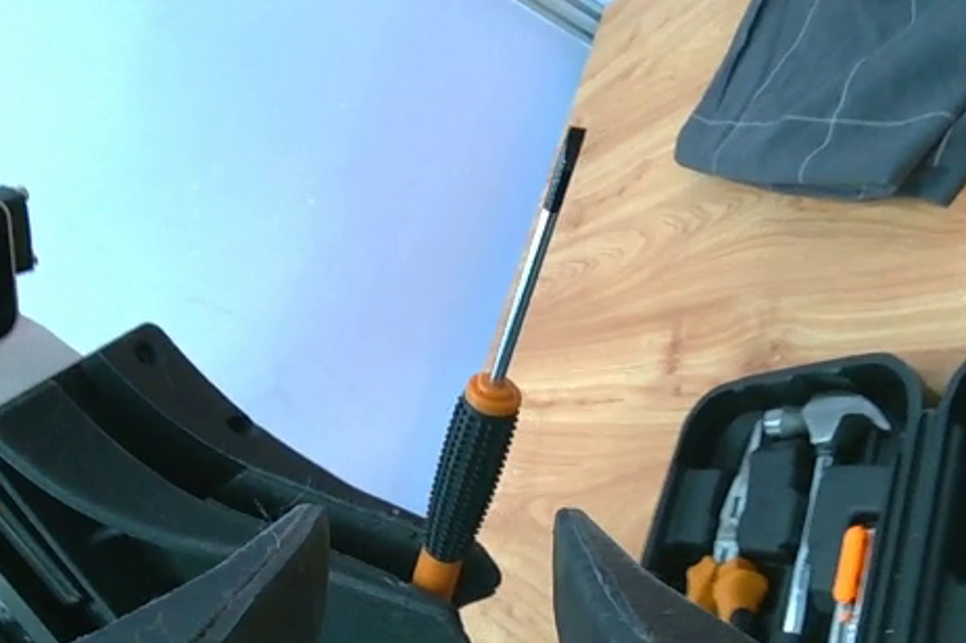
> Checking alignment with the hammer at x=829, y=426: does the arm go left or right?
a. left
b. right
b. right
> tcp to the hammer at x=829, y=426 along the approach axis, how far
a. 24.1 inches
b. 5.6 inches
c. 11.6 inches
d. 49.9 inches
b. 5.6 inches
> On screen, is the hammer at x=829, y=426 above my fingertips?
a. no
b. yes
b. yes
